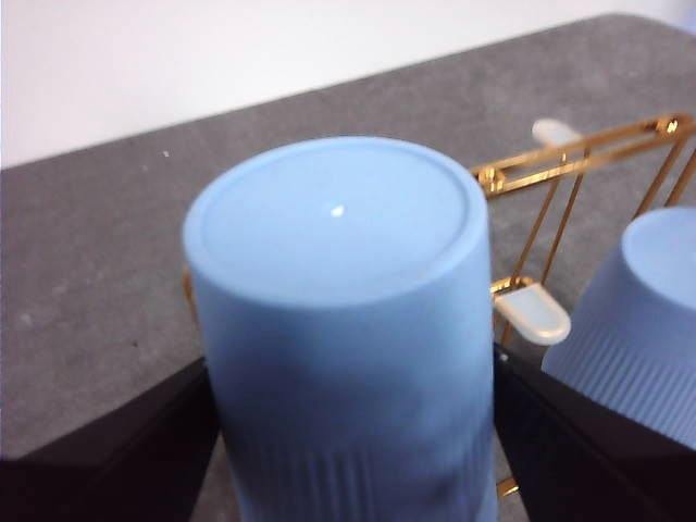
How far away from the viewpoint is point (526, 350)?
34.1cm

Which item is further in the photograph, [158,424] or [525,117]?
[525,117]

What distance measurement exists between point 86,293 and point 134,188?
13.2cm

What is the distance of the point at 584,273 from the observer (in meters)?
0.39

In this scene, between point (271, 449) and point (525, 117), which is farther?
point (525, 117)

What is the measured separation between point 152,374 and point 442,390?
291mm

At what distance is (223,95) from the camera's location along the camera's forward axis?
0.56 m

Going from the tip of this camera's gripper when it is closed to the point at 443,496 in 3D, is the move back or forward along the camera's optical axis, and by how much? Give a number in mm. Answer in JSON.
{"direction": "back", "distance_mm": 38}

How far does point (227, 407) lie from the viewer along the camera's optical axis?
0.306 feet

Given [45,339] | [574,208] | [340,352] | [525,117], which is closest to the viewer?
[340,352]

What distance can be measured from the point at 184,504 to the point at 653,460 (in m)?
0.09

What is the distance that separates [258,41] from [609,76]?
0.43 meters

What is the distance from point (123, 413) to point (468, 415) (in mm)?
65

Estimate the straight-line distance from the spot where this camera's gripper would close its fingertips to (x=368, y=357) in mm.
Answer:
57

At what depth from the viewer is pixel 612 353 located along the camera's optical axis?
213mm

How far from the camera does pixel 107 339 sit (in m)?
0.35

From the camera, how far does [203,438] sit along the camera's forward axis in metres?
0.11

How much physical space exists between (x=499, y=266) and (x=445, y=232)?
0.33m

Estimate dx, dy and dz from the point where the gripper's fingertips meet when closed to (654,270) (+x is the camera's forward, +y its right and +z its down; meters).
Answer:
(0.056, 0.113, -0.024)

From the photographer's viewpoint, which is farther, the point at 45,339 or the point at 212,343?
the point at 45,339

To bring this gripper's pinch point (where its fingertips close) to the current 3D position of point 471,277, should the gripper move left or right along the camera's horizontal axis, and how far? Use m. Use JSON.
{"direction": "right", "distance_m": 0.020}

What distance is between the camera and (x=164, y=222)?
1.440 ft

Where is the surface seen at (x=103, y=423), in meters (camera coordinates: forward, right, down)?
(0.090, -0.046, 0.029)

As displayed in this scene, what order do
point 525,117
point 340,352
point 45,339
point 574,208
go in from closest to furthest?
point 340,352
point 45,339
point 574,208
point 525,117

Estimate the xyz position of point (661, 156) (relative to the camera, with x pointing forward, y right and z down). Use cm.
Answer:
(50.1, 30.8, -10.7)

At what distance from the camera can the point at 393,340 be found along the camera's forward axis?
7.7cm

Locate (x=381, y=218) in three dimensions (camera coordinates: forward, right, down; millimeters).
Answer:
(88, 4, -8)
